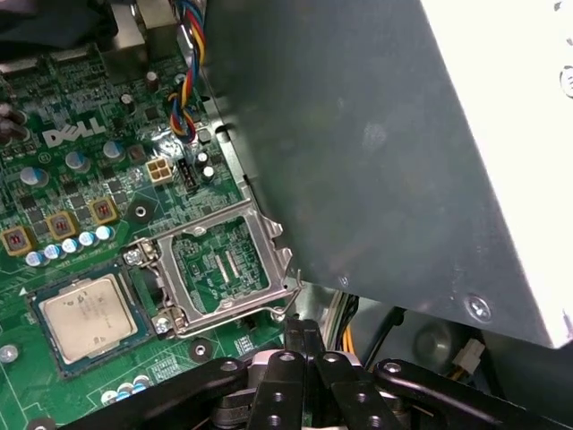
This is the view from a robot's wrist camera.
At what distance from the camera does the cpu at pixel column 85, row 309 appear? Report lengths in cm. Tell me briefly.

16.0cm from the camera.

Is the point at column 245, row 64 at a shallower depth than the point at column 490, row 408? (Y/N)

N.

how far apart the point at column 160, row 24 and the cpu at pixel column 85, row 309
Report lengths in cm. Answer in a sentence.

They're about 13.3cm apart.

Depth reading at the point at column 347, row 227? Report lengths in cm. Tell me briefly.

Somewhere near 11.2cm.

